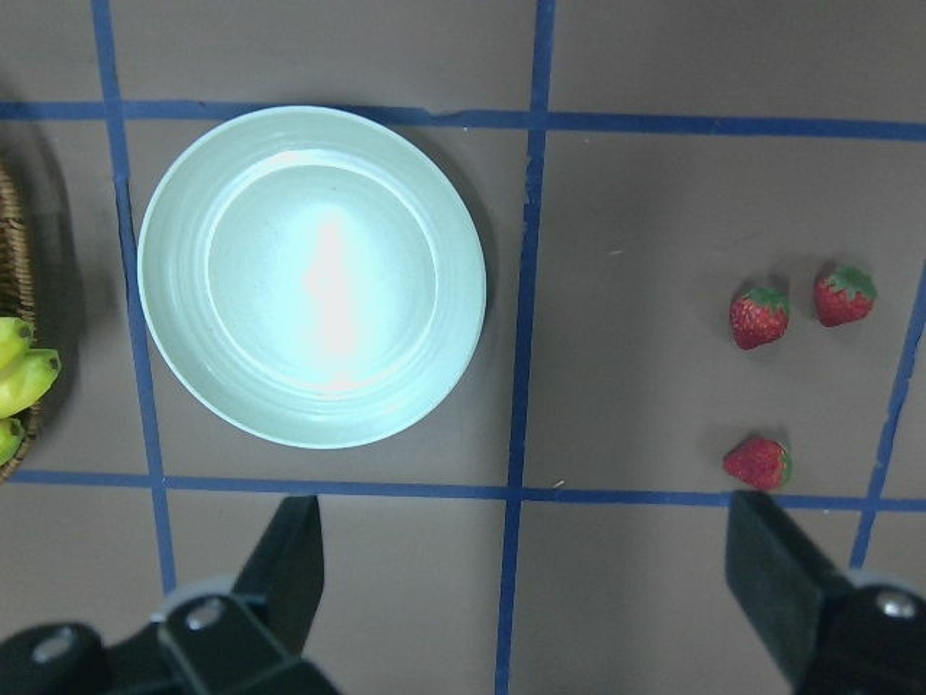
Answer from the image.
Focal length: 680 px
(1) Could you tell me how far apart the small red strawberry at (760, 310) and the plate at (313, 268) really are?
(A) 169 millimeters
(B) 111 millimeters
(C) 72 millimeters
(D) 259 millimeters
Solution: (D)
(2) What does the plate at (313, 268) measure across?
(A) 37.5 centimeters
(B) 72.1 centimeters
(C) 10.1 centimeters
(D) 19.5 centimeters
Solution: (D)
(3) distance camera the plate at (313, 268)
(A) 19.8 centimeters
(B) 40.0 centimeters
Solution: (B)
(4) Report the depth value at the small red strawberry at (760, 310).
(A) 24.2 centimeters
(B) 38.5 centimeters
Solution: (B)
